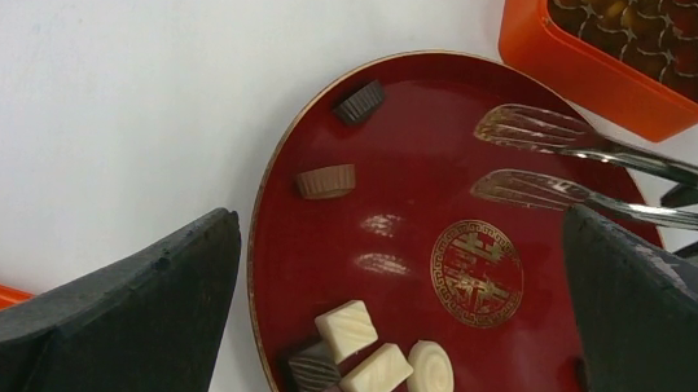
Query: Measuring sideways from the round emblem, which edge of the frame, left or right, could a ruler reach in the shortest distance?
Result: Right.
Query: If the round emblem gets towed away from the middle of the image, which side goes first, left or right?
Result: Right.
